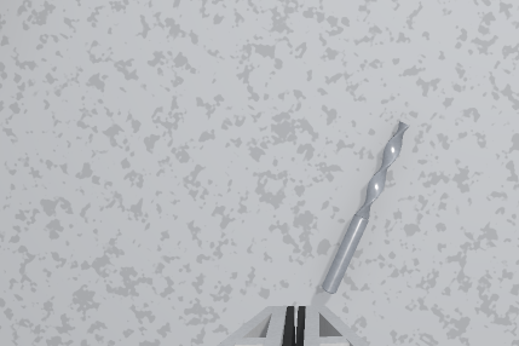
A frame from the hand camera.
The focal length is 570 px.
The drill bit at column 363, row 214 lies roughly 5.5 centimeters from the fingertips.
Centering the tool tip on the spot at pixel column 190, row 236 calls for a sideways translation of 3.7 centimeters left.
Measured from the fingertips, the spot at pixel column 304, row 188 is 5.9 centimeters away.
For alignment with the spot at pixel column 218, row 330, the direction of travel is left.
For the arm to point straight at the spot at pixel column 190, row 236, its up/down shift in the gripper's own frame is 1.0 centimeters up.
